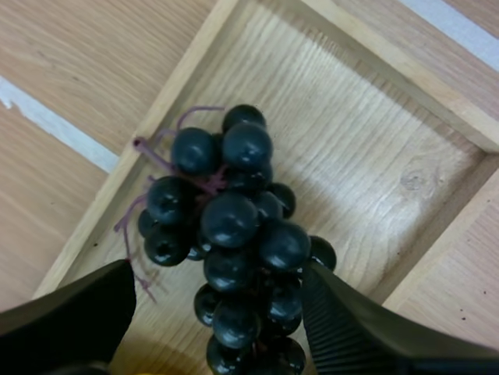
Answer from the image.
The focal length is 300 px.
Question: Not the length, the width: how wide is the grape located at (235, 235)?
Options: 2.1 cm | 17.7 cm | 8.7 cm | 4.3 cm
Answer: 2.1 cm

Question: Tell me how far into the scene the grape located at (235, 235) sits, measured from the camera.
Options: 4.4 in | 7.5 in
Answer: 4.4 in

